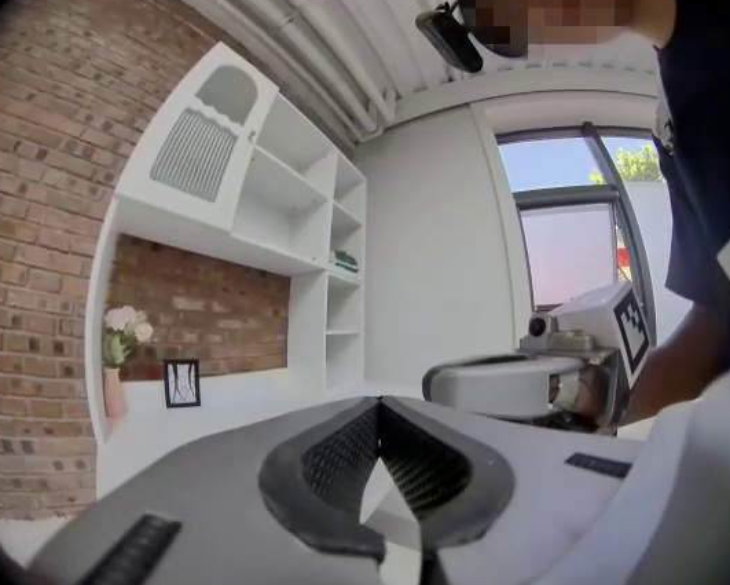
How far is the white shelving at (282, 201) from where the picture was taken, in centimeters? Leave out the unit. 92.8
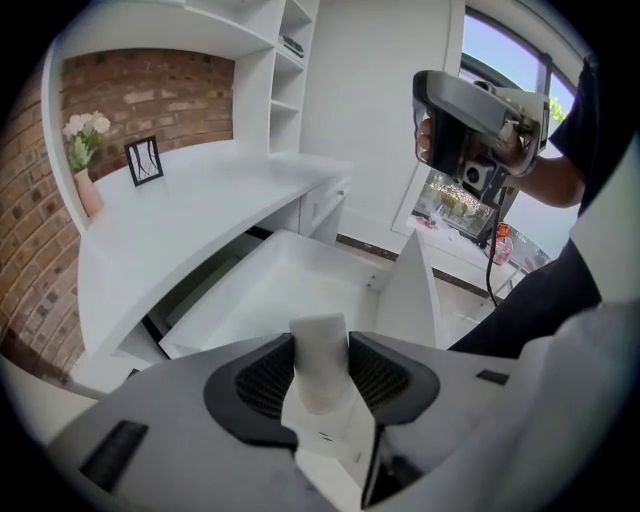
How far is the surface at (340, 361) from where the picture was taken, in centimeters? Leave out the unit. 9.7
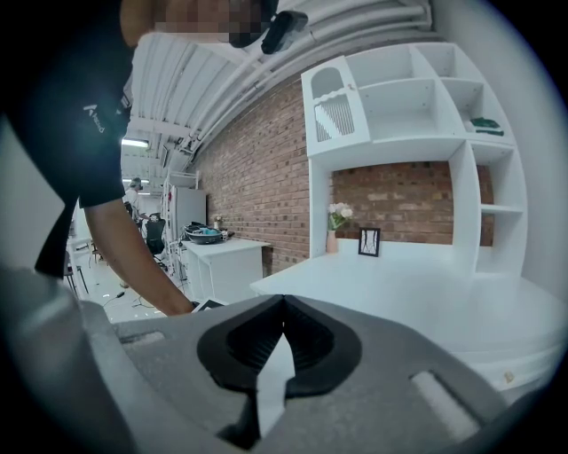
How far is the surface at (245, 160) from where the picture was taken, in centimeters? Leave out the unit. 157.3
